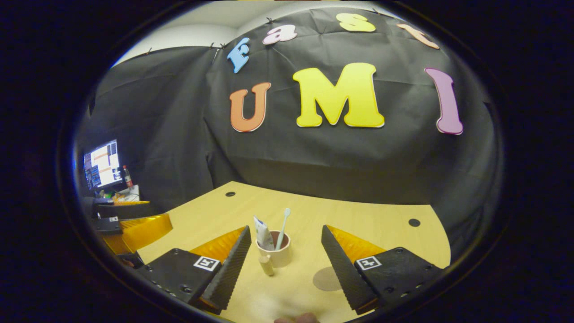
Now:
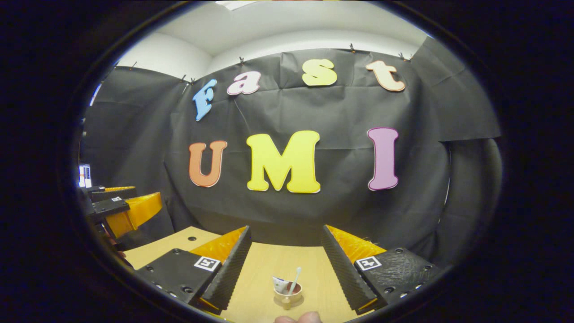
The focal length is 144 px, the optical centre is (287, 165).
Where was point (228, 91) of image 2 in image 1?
[264, 42]
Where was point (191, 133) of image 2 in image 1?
[230, 85]
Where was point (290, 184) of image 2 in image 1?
[348, 116]
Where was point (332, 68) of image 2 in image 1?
[366, 20]
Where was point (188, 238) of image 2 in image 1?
[226, 194]
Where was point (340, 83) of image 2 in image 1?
[380, 31]
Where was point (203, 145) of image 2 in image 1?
[245, 91]
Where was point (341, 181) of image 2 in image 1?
[407, 115]
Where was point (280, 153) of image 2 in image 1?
[334, 84]
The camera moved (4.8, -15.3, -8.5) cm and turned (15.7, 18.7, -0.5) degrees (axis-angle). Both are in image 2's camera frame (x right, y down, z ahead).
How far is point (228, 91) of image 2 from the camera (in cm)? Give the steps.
Match in image 1: (264, 42)
Lens distortion: too large to triangulate
Estimated depth ≈ 77.7 cm
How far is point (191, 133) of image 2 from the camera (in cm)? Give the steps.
Match in image 1: (230, 85)
Lens distortion: too large to triangulate
Estimated depth ≈ 83.0 cm
